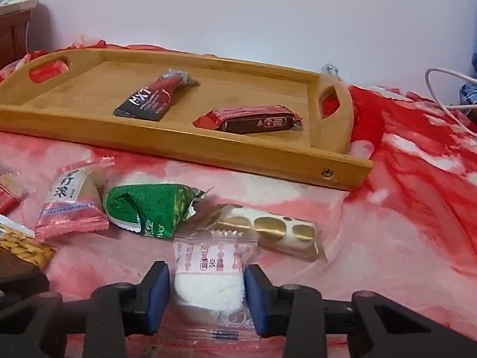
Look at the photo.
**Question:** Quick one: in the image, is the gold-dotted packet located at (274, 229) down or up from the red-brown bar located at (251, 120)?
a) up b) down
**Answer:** b

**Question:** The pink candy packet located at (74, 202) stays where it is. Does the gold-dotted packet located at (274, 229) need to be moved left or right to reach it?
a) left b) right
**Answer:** a

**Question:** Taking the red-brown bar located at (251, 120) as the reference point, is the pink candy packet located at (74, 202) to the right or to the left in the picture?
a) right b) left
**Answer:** b

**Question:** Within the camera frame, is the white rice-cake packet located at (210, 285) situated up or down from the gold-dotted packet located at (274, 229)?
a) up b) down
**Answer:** b

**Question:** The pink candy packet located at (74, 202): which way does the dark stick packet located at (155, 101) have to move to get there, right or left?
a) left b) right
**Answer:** a

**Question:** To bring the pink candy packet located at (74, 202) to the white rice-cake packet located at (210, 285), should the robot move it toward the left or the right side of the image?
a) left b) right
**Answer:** b

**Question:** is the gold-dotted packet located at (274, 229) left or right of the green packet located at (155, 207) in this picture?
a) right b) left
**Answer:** a

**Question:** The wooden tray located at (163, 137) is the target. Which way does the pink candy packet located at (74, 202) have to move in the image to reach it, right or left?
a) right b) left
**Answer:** a

